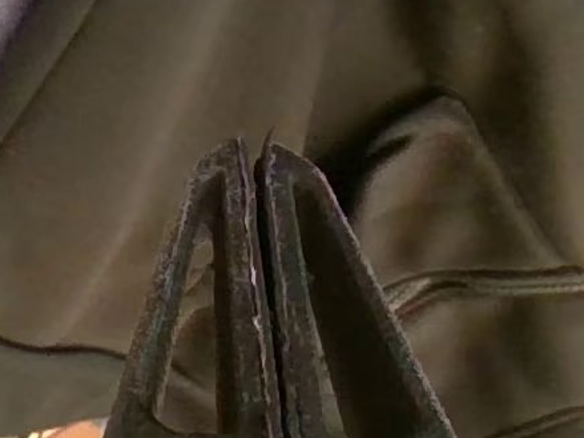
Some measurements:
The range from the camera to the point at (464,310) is 0.414 m.
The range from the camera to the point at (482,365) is 0.448 m.
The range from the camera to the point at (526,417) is 0.464 m.
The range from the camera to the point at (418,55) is 0.269 m.
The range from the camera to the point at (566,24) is 0.230 m.
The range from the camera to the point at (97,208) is 0.226 m.
